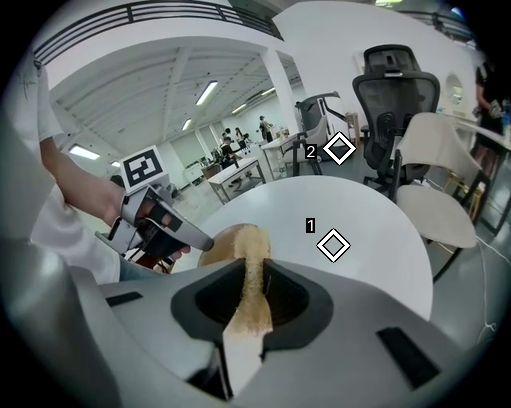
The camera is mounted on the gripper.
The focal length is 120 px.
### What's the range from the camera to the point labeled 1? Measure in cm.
Around 16.5 cm

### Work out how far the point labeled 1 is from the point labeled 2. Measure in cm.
Around 206.1 cm

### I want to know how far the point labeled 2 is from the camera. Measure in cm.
Around 158.5 cm

